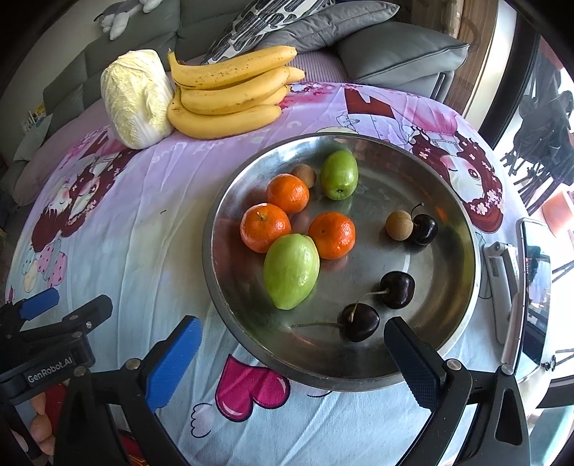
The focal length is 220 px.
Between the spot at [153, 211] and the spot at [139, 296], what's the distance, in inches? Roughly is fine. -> around 4 in
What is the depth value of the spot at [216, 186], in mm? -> around 217 mm
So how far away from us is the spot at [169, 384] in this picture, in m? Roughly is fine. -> around 0.07 m
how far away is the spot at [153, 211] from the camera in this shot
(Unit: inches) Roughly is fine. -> around 8 in
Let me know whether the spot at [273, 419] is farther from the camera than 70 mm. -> yes
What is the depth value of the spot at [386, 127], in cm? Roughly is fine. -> around 26 cm
